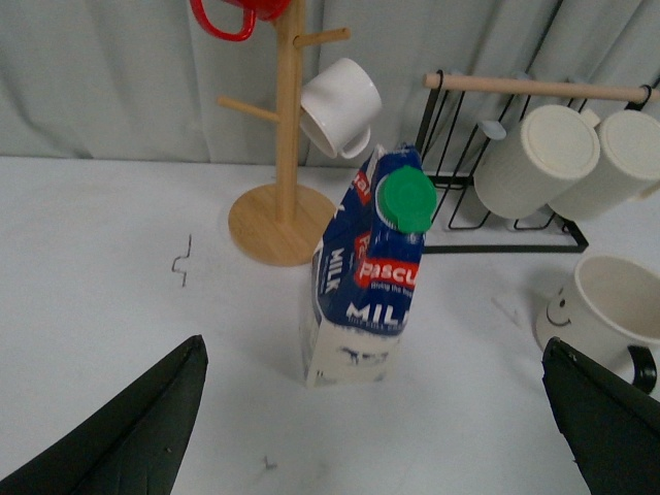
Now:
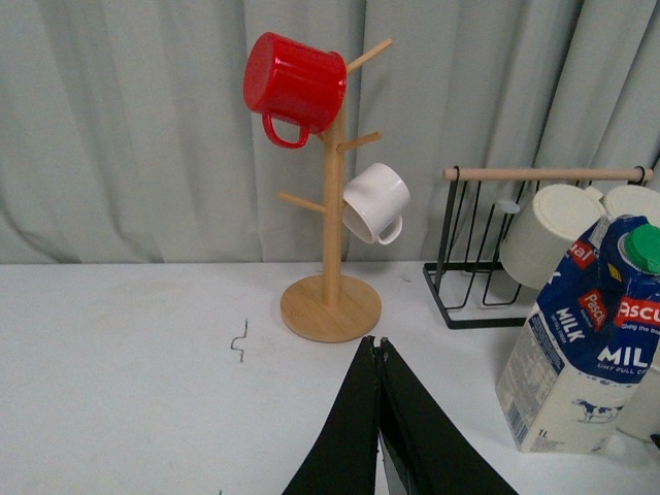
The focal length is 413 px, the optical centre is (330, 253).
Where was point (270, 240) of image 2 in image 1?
[218, 140]
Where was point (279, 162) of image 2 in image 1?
[224, 46]
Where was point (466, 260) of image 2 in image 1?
[438, 173]
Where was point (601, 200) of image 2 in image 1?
[597, 128]
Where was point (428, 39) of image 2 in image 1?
out of view
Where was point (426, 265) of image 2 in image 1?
hidden
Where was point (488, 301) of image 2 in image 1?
[454, 224]
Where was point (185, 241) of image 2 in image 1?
[114, 137]
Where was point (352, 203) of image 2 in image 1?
[310, 111]
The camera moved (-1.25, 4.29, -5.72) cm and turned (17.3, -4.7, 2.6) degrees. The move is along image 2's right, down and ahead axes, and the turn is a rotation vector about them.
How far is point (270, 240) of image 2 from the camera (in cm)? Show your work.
Match in image 1: (218, 140)
Lens distortion: small
With the camera's turn undone = (218, 140) rotated by (-17.3, 4.7, -2.6) degrees = (255, 272)
Parallax in y = 272 - 240 = 32 px
Pixels from centre = 272 - 253 = 19 px
Depth = (focal length * move down - pixels from centre * move ahead) / parallax = (413 * 4.29 - 19 * (-5.72)) / 32 = (1771.77 - (-108.68)) / 32 = 1880.45 / 32 = 58.8 cm
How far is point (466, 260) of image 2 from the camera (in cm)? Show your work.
Match in image 1: (438, 173)
Lens distortion: small
With the camera's turn undone = (438, 173) rotated by (-17.3, 4.7, -2.6) degrees = (472, 293)
Parallax in y = 293 - 260 = 33 px
Pixels from centre = 293 - 253 = 40 px
Depth = (focal length * move down - pixels from centre * move ahead) / parallax = (413 * 4.29 - 40 * (-5.72)) / 33 = (1771.77 - (-228.8)) / 33 = 2000.57 / 33 = 60.6 cm
